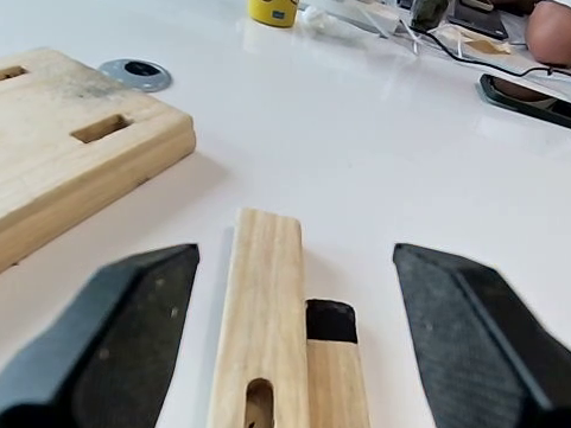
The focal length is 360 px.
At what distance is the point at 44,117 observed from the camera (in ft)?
0.685

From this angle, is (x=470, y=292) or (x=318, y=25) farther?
(x=318, y=25)

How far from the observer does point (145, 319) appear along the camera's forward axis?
0.233 feet

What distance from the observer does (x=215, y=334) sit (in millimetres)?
159

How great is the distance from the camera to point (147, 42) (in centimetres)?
38.6

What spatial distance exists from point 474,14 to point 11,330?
1016 millimetres

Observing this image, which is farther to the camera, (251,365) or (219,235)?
(219,235)

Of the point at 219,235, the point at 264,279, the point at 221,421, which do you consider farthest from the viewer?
the point at 219,235

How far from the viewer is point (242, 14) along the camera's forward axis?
20.77 inches

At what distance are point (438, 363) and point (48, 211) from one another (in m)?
0.174

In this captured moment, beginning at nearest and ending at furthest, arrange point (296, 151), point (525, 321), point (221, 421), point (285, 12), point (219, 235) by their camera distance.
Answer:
point (525, 321) < point (221, 421) < point (219, 235) < point (296, 151) < point (285, 12)

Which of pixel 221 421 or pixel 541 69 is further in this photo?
pixel 541 69

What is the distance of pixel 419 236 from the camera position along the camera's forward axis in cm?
24.4

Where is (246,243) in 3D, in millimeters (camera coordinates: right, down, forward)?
(-19, 15, 174)

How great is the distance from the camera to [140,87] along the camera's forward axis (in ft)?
1.004

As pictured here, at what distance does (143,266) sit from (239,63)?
0.364 meters

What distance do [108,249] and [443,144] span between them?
0.313m

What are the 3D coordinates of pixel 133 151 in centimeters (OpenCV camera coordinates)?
(-8.5, -3.5, 20.6)

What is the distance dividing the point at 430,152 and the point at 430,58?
0.971 ft

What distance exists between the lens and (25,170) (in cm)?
17.6

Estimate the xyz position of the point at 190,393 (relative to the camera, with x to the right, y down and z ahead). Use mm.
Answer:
(-38, 71, 139)

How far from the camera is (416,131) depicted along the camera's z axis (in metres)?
0.366

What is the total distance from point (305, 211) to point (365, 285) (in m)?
0.064
